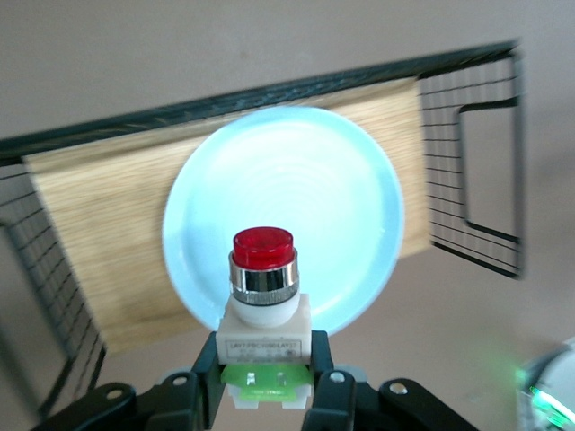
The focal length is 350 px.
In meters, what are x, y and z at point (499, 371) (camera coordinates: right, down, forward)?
(0.406, 0.295, 0.669)

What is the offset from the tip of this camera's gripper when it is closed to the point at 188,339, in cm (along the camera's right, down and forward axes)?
(-12.5, 9.7, 29.5)

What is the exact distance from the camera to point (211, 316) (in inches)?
10.38

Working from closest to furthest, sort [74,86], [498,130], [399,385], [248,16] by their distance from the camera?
[399,385]
[74,86]
[248,16]
[498,130]

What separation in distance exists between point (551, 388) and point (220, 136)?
2.778 ft

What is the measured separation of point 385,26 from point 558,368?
2.441 ft

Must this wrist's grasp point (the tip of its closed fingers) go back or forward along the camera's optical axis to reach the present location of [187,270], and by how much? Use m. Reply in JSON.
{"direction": "forward", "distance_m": 0.090}

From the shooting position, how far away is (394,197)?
0.297 m

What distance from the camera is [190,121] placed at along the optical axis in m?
0.235

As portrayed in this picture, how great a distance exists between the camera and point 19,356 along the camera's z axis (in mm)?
402

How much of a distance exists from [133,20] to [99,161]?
8.51 inches

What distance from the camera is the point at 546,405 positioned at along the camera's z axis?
68.8 cm

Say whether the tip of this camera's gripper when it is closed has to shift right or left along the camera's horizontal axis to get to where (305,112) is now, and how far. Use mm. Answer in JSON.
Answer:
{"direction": "right", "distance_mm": 21}

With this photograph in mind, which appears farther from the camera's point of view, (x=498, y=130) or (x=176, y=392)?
(x=498, y=130)

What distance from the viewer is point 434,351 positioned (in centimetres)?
60.2

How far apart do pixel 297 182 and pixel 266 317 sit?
15.5 centimetres

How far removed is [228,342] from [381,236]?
0.680 feet

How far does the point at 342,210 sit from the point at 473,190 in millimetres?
333

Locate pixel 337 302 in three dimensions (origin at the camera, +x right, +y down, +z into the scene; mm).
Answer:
(44, 77, 323)

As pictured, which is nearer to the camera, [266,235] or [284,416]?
[266,235]

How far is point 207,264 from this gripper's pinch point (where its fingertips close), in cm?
11.6

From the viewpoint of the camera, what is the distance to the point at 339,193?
0.291 metres

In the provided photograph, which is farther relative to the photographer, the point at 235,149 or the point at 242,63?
the point at 242,63

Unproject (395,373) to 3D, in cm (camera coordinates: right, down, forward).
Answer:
(17.9, 26.1, 58.8)

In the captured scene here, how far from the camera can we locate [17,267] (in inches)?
14.99

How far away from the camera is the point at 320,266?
30.6cm

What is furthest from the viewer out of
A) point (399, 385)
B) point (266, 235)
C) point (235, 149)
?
point (235, 149)
